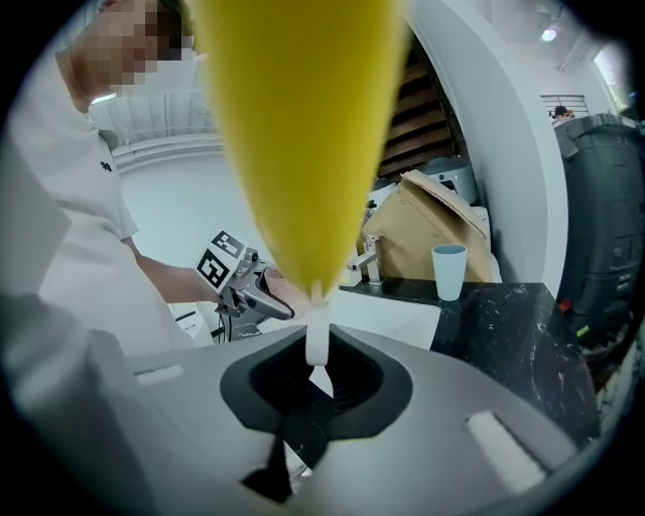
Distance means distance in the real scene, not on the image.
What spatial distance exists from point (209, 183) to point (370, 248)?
2.399m

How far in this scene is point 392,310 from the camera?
1.190 feet

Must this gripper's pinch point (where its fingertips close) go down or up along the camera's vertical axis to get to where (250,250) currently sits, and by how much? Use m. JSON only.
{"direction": "up", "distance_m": 0.059}

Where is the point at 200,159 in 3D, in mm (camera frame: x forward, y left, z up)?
(1637, 1775, 1362)

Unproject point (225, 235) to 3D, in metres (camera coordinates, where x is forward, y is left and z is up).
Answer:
(0.248, 0.177, 0.033)

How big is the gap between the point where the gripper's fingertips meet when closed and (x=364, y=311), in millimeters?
330

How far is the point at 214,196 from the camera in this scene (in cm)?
182.3

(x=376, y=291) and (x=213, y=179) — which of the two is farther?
(x=213, y=179)

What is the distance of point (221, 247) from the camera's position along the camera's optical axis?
21.9cm

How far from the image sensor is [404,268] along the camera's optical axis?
1.523 feet

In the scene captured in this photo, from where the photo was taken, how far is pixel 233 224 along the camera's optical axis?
6.604 ft

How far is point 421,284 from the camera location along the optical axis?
41.2 centimetres

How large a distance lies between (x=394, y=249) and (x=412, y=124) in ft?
6.255

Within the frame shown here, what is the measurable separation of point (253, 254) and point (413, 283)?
0.453 m

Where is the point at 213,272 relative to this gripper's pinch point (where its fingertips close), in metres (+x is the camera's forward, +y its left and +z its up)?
(0.100, 0.164, 0.024)

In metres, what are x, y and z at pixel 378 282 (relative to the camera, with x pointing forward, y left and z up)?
(0.487, -0.186, -0.097)

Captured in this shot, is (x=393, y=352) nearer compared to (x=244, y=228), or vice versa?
(x=393, y=352)

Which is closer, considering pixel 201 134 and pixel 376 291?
pixel 376 291

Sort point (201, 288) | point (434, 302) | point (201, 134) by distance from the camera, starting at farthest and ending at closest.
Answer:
1. point (201, 134)
2. point (434, 302)
3. point (201, 288)

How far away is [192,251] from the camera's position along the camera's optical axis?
1.648 meters

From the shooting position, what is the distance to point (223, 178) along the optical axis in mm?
1894

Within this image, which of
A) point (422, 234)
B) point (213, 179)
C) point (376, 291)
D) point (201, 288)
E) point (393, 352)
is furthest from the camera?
point (213, 179)

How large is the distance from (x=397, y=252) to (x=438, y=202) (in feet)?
0.637

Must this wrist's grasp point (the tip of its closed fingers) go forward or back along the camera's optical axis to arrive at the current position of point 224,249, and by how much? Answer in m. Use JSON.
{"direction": "forward", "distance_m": 0.116}

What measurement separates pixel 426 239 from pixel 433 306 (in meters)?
0.180

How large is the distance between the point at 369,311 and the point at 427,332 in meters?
0.160

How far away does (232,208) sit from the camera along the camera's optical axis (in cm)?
199.8
